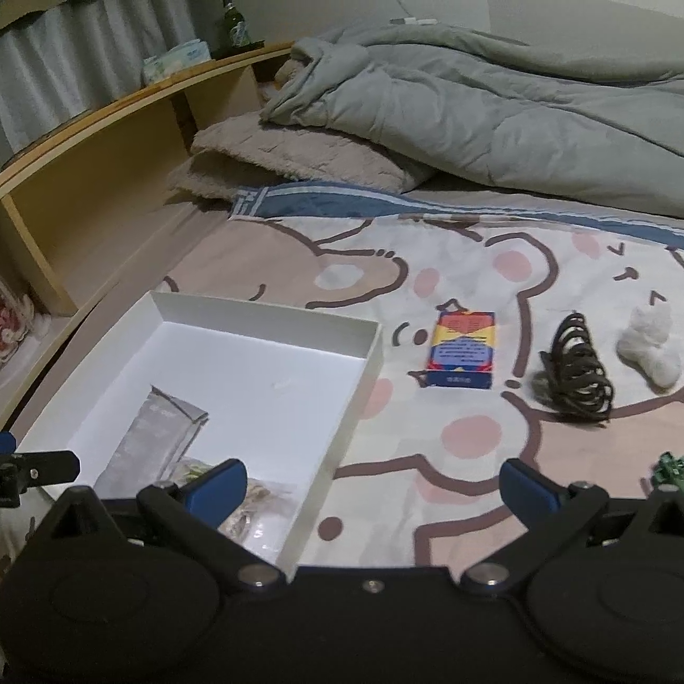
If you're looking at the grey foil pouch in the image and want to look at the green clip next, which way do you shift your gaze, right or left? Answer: Right.
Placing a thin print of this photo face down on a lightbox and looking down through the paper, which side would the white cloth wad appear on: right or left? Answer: Left.
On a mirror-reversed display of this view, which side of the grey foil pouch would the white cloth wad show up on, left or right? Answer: Left.
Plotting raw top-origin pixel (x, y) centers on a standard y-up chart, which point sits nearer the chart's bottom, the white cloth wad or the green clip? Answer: The white cloth wad.
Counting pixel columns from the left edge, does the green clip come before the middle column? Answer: No.
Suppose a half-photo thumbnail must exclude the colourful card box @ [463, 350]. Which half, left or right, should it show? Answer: Left.
